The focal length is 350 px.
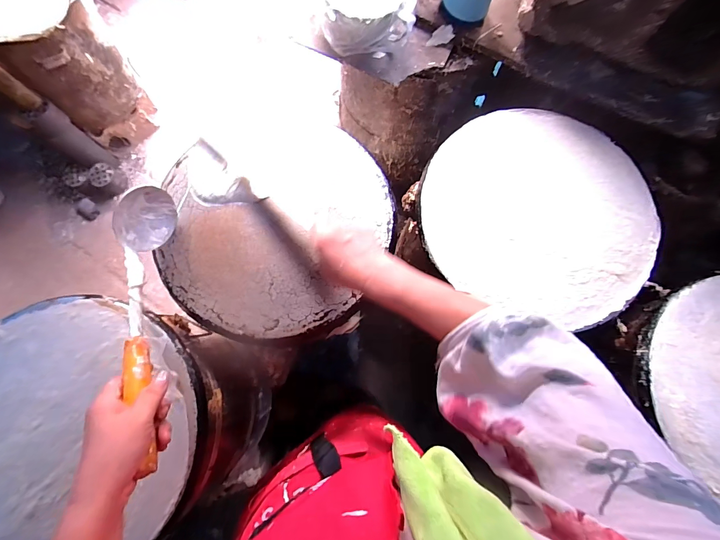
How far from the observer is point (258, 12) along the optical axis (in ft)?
5.63

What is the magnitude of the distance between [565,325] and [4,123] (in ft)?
5.93

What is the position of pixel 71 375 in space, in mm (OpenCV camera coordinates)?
(-372, 135, 453)

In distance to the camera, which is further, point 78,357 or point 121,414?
point 78,357

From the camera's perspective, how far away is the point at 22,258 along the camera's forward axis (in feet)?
4.03

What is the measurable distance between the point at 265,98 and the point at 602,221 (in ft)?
4.74

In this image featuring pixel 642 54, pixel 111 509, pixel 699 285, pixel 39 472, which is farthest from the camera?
pixel 642 54

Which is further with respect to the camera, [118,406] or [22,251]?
[22,251]

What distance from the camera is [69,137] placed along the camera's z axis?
3.730 ft

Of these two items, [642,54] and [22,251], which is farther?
[22,251]

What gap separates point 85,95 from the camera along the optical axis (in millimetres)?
1081

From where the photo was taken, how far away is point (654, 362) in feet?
1.55

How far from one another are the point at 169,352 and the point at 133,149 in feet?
3.81

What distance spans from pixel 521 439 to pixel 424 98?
0.61 metres

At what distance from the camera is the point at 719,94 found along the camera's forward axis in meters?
0.59

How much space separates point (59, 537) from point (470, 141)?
0.65 metres

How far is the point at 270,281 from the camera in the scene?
1.643ft

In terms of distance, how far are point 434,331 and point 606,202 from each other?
0.38m

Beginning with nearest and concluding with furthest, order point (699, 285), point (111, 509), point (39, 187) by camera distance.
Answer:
1. point (111, 509)
2. point (699, 285)
3. point (39, 187)

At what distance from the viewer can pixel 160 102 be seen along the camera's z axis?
133.5 centimetres

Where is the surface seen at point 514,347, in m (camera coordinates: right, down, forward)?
(0.148, 0.075, 0.338)

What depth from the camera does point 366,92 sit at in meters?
0.73

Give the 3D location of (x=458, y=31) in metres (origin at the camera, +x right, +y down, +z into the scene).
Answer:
(0.177, -0.431, 0.634)
